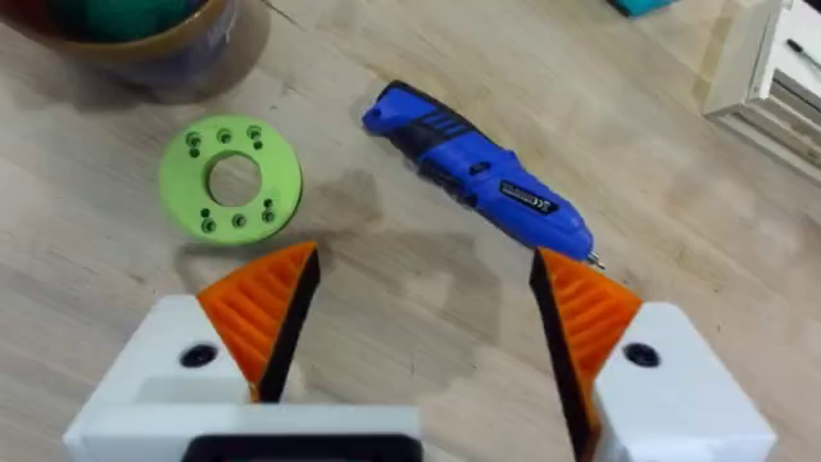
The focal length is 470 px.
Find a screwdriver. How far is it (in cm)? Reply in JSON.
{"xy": [481, 173], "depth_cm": 33.6}
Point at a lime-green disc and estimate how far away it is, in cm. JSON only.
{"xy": [232, 181], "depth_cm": 32.1}
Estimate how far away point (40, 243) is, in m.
0.295
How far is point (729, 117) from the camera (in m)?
0.433
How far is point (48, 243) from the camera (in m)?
0.296
